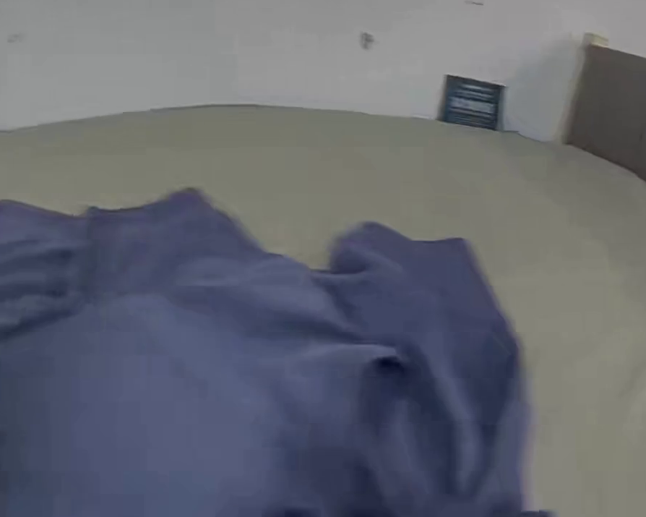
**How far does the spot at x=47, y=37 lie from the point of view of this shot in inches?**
35.3 inches

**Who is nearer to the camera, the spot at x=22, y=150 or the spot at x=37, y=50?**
the spot at x=22, y=150

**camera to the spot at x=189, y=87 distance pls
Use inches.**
39.9 inches

